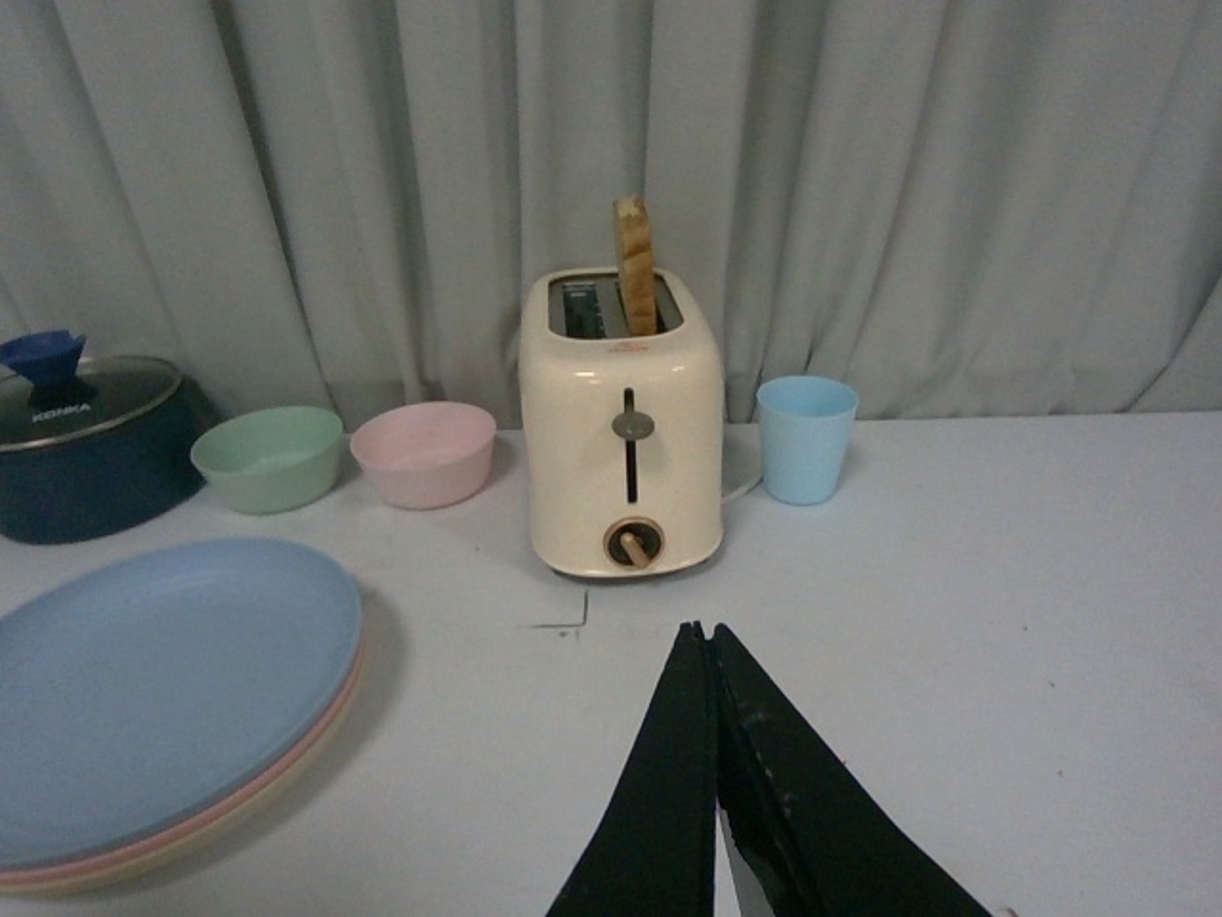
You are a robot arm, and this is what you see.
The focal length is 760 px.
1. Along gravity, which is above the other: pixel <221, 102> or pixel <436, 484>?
pixel <221, 102>
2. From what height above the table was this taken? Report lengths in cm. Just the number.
33.1
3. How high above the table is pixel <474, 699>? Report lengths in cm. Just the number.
0.0
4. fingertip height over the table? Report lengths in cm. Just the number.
26.1
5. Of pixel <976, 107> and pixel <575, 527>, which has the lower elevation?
pixel <575, 527>
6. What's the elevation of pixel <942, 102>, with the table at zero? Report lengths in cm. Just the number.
27.9
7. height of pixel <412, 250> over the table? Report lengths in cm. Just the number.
17.3
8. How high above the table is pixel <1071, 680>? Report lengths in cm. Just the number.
0.0
